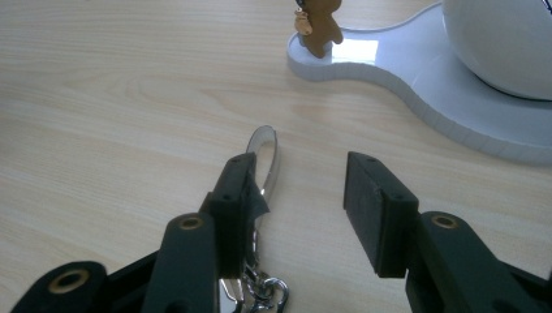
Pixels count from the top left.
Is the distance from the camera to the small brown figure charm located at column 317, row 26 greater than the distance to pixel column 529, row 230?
Yes.
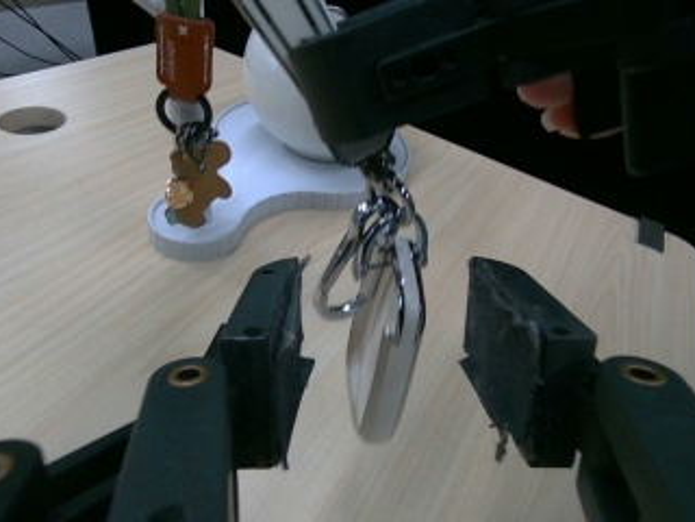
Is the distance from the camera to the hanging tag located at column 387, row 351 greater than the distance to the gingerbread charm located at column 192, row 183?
No.
